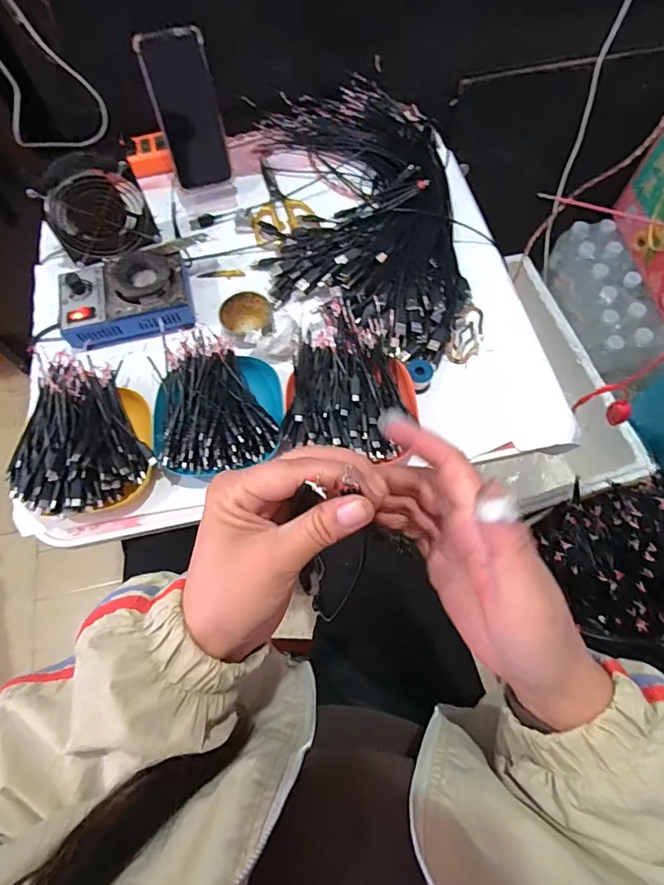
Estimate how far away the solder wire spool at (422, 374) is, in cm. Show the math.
Edges: (419, 358), (419, 394)
True size across the view ≈ 4.0 cm
Apparent size = 394 - 358 = 36 px
Focal length ≈ 470 px
Depth = focal length * true size / apparent size = 470 * 4.0 / 36 = 52.2 cm
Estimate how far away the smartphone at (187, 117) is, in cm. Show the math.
Edges: (164, 29), (202, 189)
True size across the view ≈ 21.5 cm
Apparent size = sqrt((202 - 164)^2 + (189 - 29)^2) = 164 px
Depth = focal length * true size / apparent size = 470 * 21.5 / 164 = 61.6 cm
